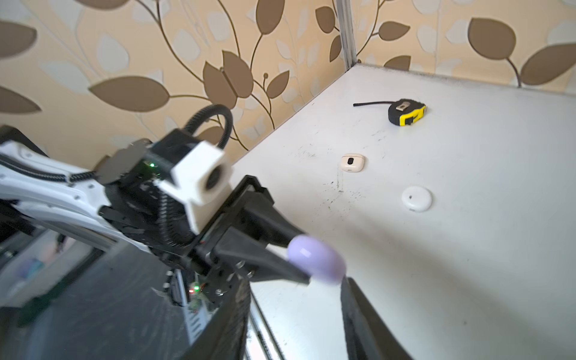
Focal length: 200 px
### What depth would a depth sensor at the camera report for the spot at x=154, y=117?
53.5cm

### Distance of the spot at x=60, y=271 relative to the spot at x=154, y=117?
50.4cm

### How do the spot at x=60, y=271 and the spot at x=526, y=25 compare, which is closer to the camera?
the spot at x=526, y=25

### Measure the spot at x=169, y=122 to the spot at x=526, y=25, straight line.
84.9cm

### How far is the spot at x=511, y=13 from where the picture was taken?
41.9cm

### How much distance separates the camera from the spot at x=169, y=122?
56.0cm

